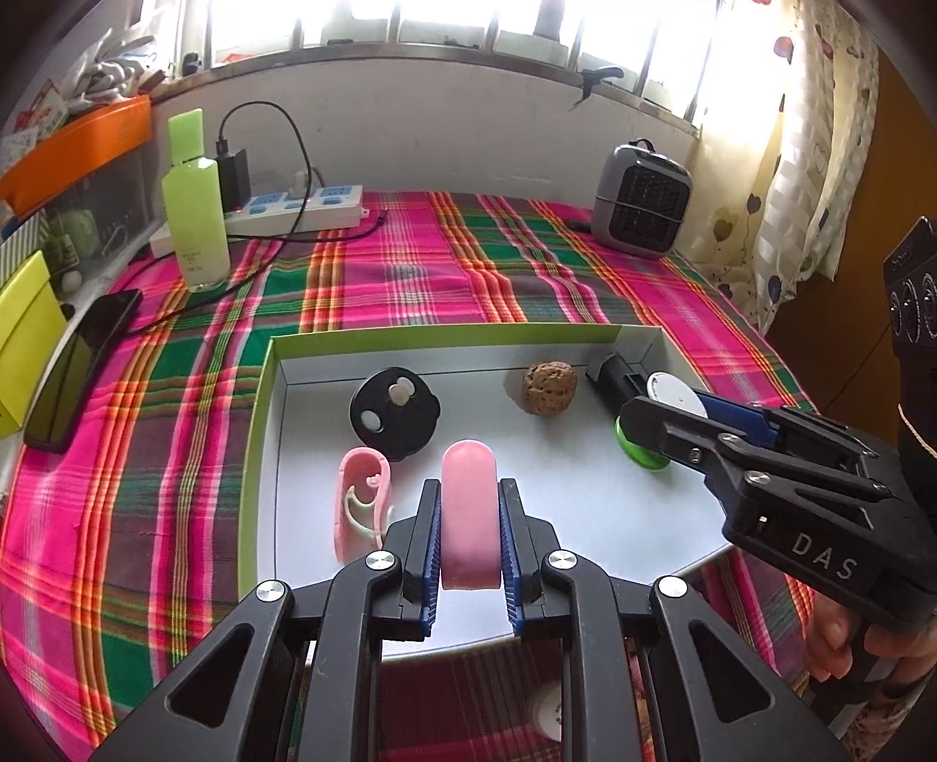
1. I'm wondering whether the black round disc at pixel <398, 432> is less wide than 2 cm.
Nope
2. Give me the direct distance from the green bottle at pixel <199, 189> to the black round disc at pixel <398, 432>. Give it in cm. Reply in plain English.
roughly 24.1 cm
